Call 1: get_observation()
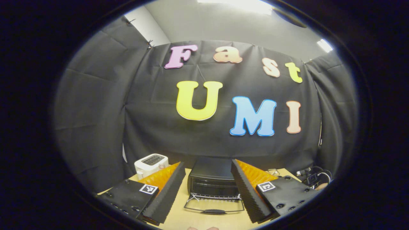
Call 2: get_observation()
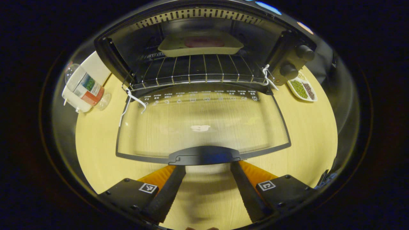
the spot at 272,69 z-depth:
134 millimeters
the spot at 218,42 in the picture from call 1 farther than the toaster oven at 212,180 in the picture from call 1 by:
406 millimeters
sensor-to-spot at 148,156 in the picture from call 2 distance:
142 millimeters
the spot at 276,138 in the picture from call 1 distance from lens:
654 millimeters
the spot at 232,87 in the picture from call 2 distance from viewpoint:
197 millimeters
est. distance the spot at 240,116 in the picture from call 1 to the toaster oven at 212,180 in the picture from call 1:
523 millimeters
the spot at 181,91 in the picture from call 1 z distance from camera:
767 millimeters
